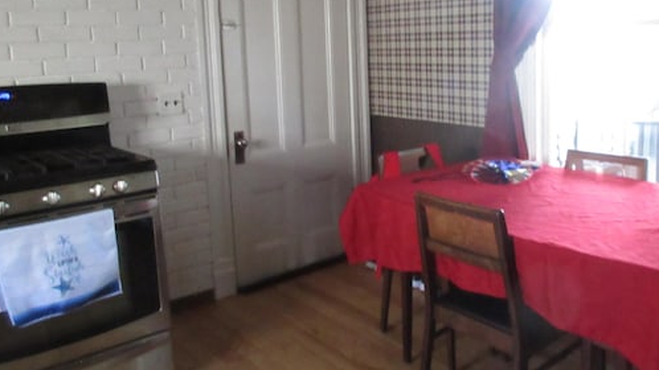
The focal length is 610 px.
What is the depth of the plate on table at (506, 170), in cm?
259.6
